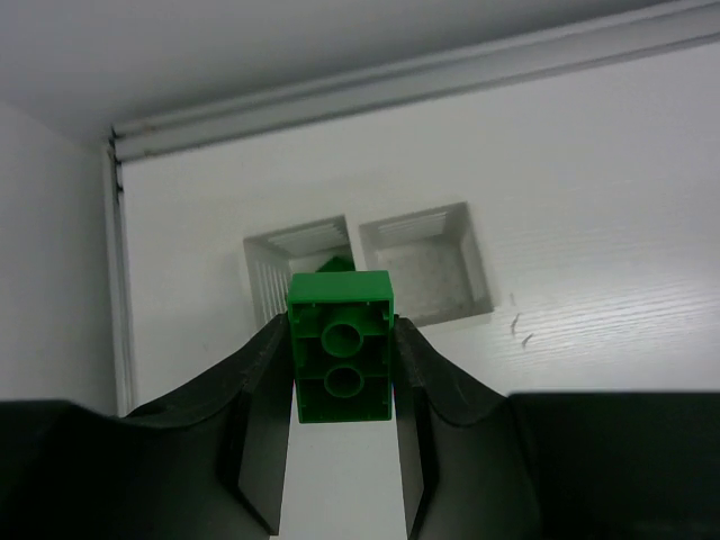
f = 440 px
1. What distance separates the surface at (28, 393) from the camera (inches)?
16.2
2. Estimate, in the real 3D scene, the distance from the dark green brick at pixel (341, 347) to the surface at (273, 100). Give it in inches.
15.1
3. The surface at (579, 349) and the dark green brick at pixel (341, 347): which one is nearer to the camera?
dark green brick at pixel (341, 347)
4. Need depth of the surface at (293, 353) from the camera. Give it in inches.
5.2
